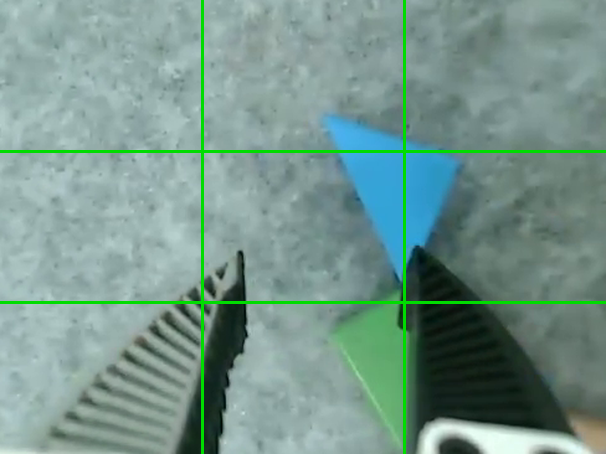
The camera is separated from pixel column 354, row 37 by 13.3cm.
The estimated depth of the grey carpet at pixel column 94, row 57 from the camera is 13.4cm.
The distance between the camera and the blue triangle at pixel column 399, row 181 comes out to 12.9cm.
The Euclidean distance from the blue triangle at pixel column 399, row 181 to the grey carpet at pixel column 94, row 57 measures 7.9cm.
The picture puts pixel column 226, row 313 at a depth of 10.7cm.
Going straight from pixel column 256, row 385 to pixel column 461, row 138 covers 8.0cm.
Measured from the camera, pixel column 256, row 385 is 14.7cm away.
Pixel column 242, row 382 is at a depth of 14.7cm.
